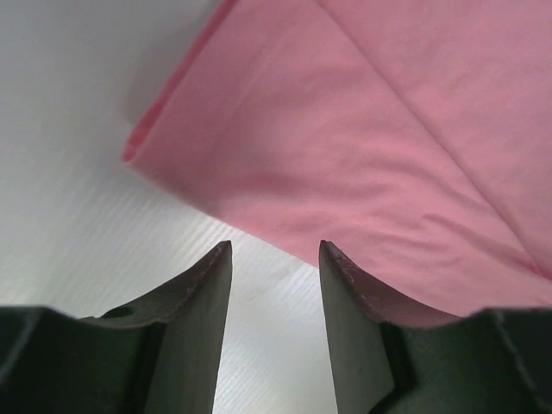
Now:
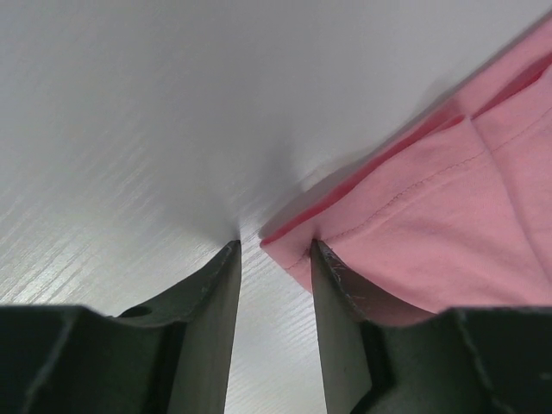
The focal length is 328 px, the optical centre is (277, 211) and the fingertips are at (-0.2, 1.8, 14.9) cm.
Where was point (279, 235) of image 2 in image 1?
[135, 147]
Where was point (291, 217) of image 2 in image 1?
[135, 123]
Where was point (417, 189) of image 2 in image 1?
[258, 60]
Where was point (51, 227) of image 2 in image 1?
out of view
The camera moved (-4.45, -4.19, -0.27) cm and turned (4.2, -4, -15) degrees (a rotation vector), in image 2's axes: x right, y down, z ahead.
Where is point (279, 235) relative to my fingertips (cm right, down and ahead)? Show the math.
Same point in image 1: (135, 147)
Lens distortion: small
With the camera's turn undone = (135, 147) rotated by (-4.2, 4, 15) degrees = (180, 143)
Parallax in x = 180 - 279 = -99 px
Pixels from centre = 180 - 277 = -97 px
Depth = (focal length · move right - pixels from centre · move ahead) / parallax = (328 · (-4.45) - (-97) · (-0.27)) / (-99) = (-1459.6 - 26.19) / (-99) = -1485.79 / (-99) = 15.0 cm
Right of the camera = (x - centre x) · depth / focal length = (279 - 277) · 15.0 / 328 = 0.1 cm
Down from the camera = (y - centre y) · depth / focal length = (235 - 211) · 15.0 / 328 = 1.1 cm
Offset = (right, down, depth) - fingertips = (0.1, 1.1, 15.0) - (-0.2, 1.8, 14.9) = (0.3, -0.7, 0.1) cm
Between the fingers? maybe
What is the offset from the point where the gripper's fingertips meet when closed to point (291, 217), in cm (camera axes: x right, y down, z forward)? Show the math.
Same point in image 1: (135, 123)
Lens distortion: small
With the camera's turn undone = (135, 123) rotated by (-4.2, 4, 15) degrees = (187, 121)
Parallax in x = 187 - 291 = -104 px
Pixels from centre = 187 - 277 = -90 px
Depth = (focal length · move right - pixels from centre · move ahead) / parallax = (328 · (-4.45) - (-90) · (-0.27)) / (-104) = (-1459.6 - 24.3) / (-104) = -1483.9 / (-104) = 14.3 cm
Right of the camera = (x - centre x) · depth / focal length = (291 - 277) · 14.3 / 328 = 0.6 cm
Down from the camera = (y - centre y) · depth / focal length = (217 - 211) · 14.3 / 328 = 0.3 cm
Offset = (right, down, depth) - fingertips = (0.6, 0.3, 14.3) - (-0.2, 1.8, 14.9) = (0.8, -1.5, -0.6) cm
Between the fingers? maybe
